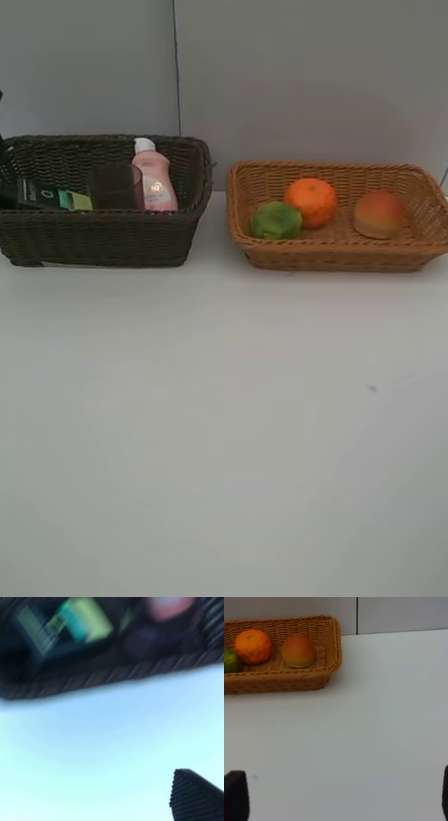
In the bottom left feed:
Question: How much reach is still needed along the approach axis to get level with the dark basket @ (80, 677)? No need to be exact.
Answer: 0.21 m

